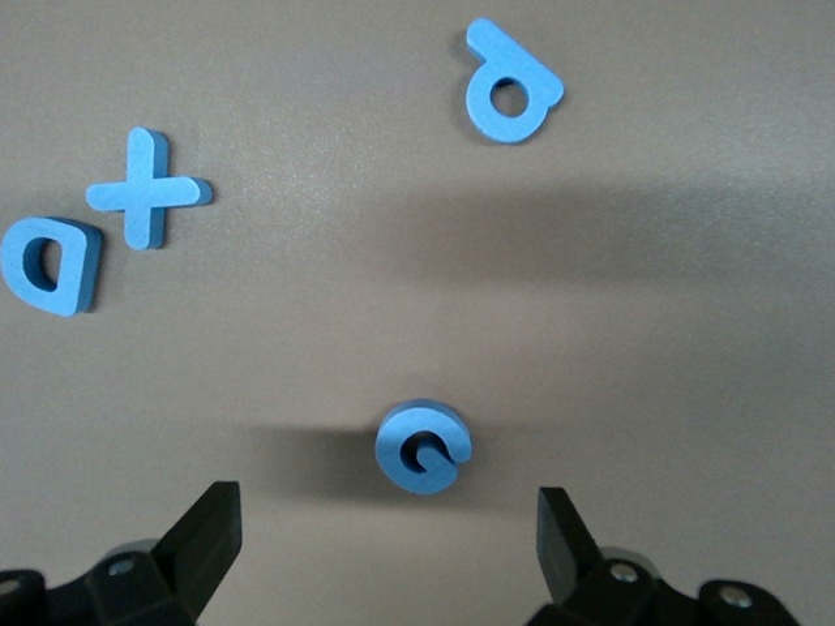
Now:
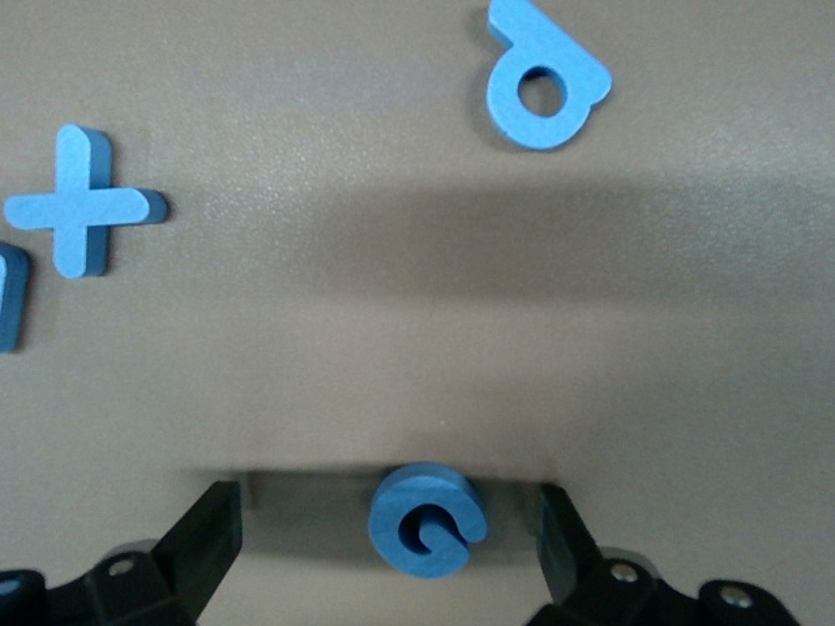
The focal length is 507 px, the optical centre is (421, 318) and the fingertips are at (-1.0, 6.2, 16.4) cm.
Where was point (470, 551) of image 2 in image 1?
[458, 469]
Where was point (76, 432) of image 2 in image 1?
[138, 377]
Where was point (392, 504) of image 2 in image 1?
[394, 431]
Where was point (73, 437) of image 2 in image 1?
[135, 382]
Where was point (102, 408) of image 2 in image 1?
[159, 357]
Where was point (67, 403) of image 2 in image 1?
[130, 354]
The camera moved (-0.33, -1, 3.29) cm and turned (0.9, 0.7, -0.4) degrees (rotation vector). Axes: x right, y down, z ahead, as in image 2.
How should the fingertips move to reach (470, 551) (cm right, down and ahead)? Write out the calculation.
Match in image 1: (458, 469)
Lens distortion: small
With the camera's turn undone = (458, 469) rotated by (-0.9, -0.7, 0.4) degrees = (451, 478)
Parallax in y = 478 - 551 = -73 px
Pixels from centre = 478 - 318 = 160 px
Depth = (focal length × move down - pixels from centre × move ahead) / parallax = (507 × (-1) - 160 × 3.29) / (-73) = (-507 - 526.4) / (-73) = -1033.4 / (-73) = 14.2 cm
Right of the camera = (x - centre x) × depth / focal length = (470 - 421) × 14.2 / 507 = 1.4 cm
Down from the camera = (y - centre y) × depth / focal length = (551 - 318) × 14.2 / 507 = 6.5 cm
From the fingertips = (right, down, depth) - fingertips = (1.4, 6.5, 14.2) - (-1.0, 6.2, 16.4) = (2.4, 0.3, -2.2) cm
Would the fingertips close on that exact spot? maybe
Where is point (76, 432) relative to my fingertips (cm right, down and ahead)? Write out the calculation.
Match in image 1: (138, 377)
Lens distortion: small
With the camera's turn undone = (138, 377) rotated by (-0.9, -0.7, 0.4) degrees = (129, 384)
Parallax in x = 129 - 76 = 53 px
Pixels from centre = 129 - 421 = -292 px
Depth = (focal length × move right - pixels from centre × move ahead) / parallax = (507 × (-0.33) - (-292) × 3.29) / 53 = (-167.31 - (-960.68)) / 53 = 793.37 / 53 = 15.0 cm
Right of the camera = (x - centre x) × depth / focal length = (76 - 421) × 15.0 / 507 = -10.2 cm
Down from the camera = (y - centre y) × depth / focal length = (432 - 318) × 15.0 / 507 = 3.4 cm
From the fingertips = (right, down, depth) - fingertips = (-10.2, 3.4, 15.0) - (-1.0, 6.2, 16.4) = (-9.2, -2.8, -1.4) cm
Would the fingertips close on that exact spot? no
